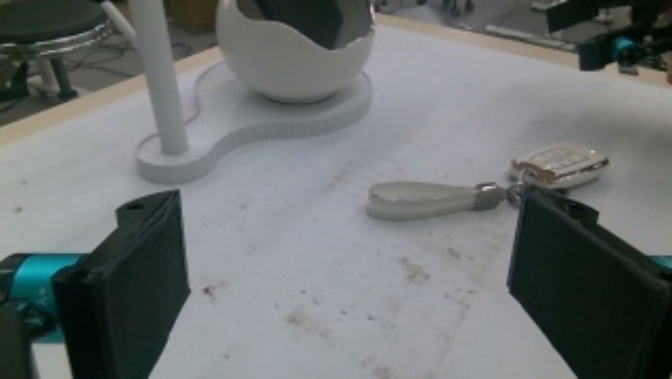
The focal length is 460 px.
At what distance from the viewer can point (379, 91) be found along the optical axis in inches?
18.46

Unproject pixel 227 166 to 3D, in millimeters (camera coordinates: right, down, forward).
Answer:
(-83, -17, 342)

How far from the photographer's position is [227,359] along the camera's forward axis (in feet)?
0.686

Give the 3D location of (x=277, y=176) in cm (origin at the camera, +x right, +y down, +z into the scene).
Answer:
(-4.4, -0.9, 33.5)

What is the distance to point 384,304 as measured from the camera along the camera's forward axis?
0.797 ft

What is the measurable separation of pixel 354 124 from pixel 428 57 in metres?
0.200

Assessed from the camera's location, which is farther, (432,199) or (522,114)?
(522,114)

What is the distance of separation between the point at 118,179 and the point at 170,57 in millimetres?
96

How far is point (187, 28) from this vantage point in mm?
2693

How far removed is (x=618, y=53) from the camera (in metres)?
0.327

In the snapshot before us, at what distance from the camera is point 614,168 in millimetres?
368

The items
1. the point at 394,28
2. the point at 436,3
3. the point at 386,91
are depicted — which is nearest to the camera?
the point at 386,91

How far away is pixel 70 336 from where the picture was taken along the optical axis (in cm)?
6.8

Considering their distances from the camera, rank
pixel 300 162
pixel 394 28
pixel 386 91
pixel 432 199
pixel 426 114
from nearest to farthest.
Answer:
pixel 432 199 → pixel 300 162 → pixel 426 114 → pixel 386 91 → pixel 394 28

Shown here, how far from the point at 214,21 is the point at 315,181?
2659mm

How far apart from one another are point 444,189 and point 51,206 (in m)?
0.264

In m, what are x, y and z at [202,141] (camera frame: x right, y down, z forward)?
(-0.103, -0.037, 0.346)

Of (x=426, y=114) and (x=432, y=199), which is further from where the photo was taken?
(x=426, y=114)

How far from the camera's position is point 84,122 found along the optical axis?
39.0 centimetres

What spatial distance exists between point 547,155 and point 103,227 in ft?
1.029

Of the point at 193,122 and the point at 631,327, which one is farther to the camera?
the point at 193,122

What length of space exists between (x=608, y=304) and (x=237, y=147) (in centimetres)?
31.6

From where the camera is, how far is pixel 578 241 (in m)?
0.088
